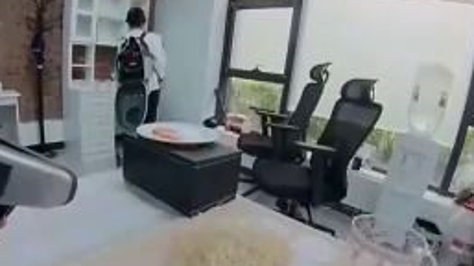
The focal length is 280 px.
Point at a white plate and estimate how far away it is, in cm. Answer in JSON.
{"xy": [189, 135], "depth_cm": 48.7}
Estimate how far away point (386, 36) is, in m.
2.070
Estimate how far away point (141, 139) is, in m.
0.480
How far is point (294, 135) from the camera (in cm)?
194.0
